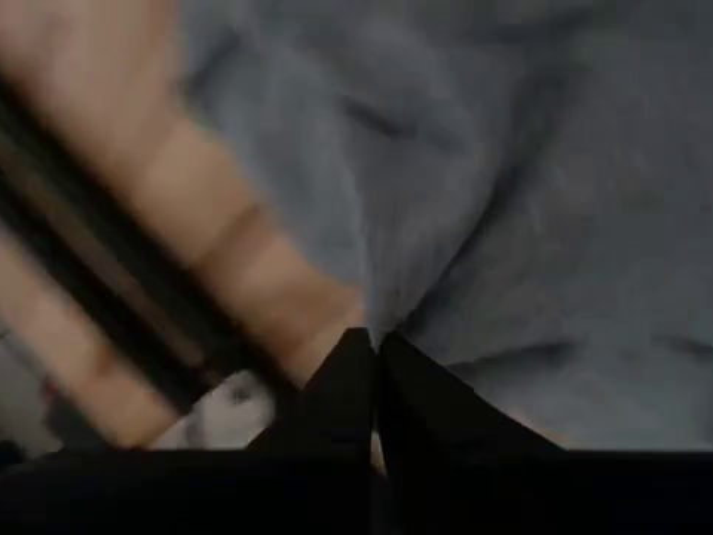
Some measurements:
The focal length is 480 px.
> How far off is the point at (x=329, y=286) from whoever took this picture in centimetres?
about 22.4 cm
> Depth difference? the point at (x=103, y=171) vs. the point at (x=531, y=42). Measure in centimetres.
about 10.0 cm
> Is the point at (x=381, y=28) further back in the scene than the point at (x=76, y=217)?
no
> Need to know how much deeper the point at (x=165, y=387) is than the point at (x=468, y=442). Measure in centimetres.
about 21.2 cm
